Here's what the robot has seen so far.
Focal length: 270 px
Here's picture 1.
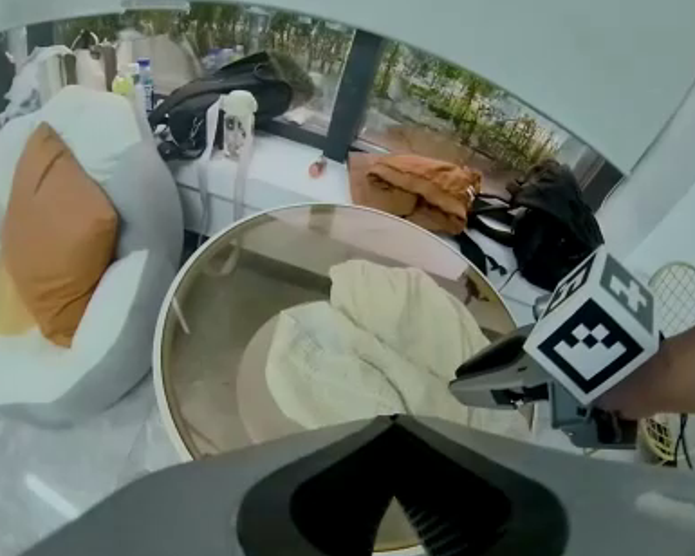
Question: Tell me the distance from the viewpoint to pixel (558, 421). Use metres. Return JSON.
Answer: {"answer_m": 0.157}

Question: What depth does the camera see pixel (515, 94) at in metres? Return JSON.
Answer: {"answer_m": 0.558}

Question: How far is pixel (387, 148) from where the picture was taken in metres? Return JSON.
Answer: {"answer_m": 0.935}

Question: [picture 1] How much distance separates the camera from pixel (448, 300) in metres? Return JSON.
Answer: {"answer_m": 0.417}

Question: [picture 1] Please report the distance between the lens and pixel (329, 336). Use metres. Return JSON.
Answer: {"answer_m": 0.351}

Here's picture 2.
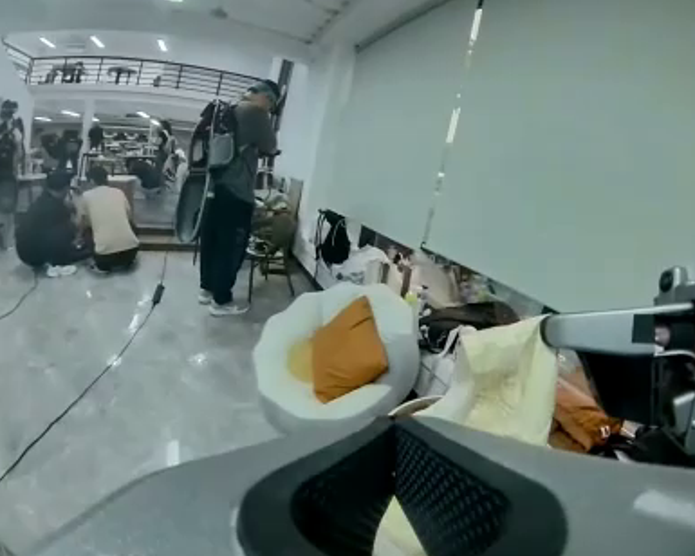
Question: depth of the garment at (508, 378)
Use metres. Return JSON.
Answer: {"answer_m": 0.173}

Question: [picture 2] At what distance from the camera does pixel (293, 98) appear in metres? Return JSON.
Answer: {"answer_m": 3.793}

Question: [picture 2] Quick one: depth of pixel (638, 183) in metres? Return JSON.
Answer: {"answer_m": 0.590}

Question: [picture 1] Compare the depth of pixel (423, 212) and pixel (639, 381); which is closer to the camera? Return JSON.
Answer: {"answer": "pixel (639, 381)"}

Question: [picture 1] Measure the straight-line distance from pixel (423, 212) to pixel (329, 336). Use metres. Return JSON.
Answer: {"answer_m": 0.493}

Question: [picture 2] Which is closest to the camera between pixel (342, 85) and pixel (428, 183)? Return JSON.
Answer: {"answer": "pixel (428, 183)"}

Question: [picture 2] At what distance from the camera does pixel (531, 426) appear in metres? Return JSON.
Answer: {"answer_m": 0.153}

